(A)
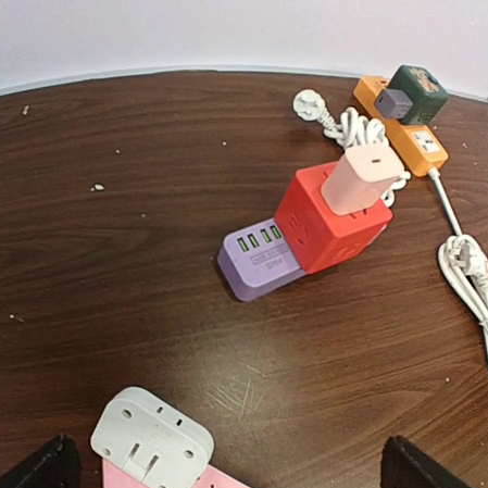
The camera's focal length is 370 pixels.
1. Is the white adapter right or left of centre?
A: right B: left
B
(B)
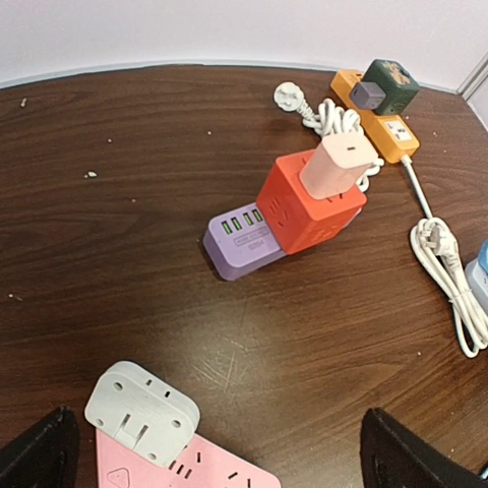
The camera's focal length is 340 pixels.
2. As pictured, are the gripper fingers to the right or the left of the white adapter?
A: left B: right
B
